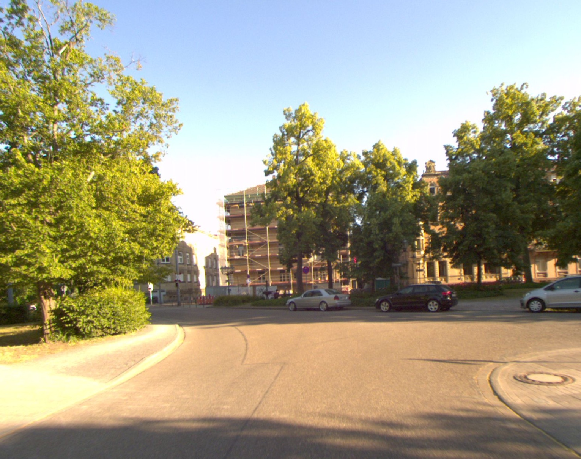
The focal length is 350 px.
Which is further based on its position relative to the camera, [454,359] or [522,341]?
[522,341]

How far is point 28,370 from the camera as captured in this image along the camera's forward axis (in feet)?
27.2

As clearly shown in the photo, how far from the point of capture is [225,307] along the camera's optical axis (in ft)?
106

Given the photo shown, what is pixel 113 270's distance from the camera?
13427 millimetres

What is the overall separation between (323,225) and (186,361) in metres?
22.7

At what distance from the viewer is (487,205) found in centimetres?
2227

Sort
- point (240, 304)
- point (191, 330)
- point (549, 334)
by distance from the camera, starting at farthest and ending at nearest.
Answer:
1. point (240, 304)
2. point (191, 330)
3. point (549, 334)

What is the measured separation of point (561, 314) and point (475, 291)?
9584 mm

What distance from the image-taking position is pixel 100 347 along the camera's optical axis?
1068 centimetres

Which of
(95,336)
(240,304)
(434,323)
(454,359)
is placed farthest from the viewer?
(240,304)

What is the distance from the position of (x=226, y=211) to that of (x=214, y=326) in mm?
41713

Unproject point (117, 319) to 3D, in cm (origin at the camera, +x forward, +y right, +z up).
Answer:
(1195, -590, -312)

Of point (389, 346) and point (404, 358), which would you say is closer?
point (404, 358)

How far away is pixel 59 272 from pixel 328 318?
11.1 m

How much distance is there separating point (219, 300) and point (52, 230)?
25.4m

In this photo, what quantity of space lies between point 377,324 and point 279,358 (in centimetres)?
628

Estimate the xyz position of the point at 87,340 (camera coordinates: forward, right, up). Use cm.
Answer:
(1150, -668, -371)

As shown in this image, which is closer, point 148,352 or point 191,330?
point 148,352

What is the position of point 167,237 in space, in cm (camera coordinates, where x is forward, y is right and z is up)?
(1308, -442, -38)

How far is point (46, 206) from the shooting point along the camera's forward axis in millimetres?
8990

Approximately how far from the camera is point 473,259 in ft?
71.6

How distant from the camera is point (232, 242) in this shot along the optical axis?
5286cm

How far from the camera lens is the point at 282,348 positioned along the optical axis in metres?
9.08
